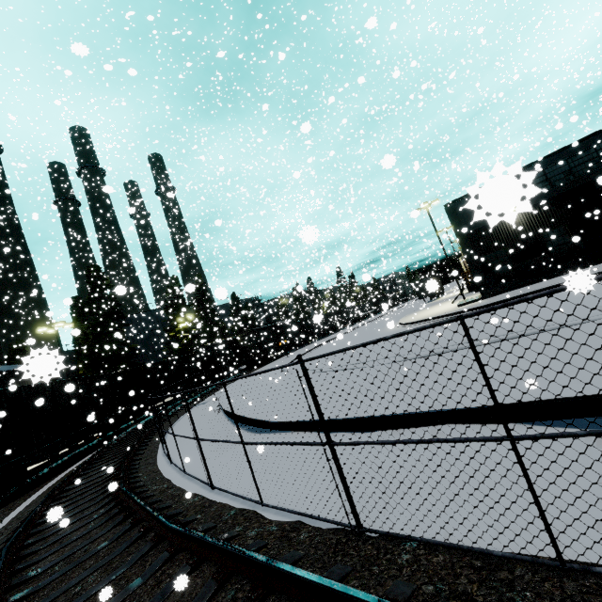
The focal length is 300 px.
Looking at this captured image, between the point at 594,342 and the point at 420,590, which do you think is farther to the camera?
the point at 594,342

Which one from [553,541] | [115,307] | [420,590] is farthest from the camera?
[115,307]

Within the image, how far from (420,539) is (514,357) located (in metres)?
5.80

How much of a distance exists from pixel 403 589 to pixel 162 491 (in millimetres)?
6464

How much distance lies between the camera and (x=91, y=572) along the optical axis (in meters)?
4.50

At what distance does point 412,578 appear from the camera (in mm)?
2635

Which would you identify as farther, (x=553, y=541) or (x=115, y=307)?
(x=115, y=307)

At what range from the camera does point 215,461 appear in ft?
26.2

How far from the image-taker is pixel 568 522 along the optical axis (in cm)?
272

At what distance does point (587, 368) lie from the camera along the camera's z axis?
5277 mm

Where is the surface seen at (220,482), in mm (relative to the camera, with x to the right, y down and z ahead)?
(-1737, 3910, 6500)

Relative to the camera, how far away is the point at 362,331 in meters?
38.8

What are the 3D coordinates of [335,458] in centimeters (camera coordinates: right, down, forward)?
(41, 187, 357)

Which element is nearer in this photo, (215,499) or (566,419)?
(566,419)

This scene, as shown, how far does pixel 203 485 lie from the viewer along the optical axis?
6.64 m

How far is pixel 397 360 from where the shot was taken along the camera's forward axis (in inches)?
455

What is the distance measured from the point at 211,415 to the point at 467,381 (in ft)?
44.0

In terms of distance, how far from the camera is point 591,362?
5.45 m

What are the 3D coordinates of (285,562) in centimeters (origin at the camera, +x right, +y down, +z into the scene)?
(-16, 278, 320)

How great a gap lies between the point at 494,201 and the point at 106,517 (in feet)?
28.5

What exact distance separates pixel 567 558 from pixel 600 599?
0.43 m

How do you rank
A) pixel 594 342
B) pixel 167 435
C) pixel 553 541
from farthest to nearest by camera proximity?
pixel 167 435, pixel 594 342, pixel 553 541

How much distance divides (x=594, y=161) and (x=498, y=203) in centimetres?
2732
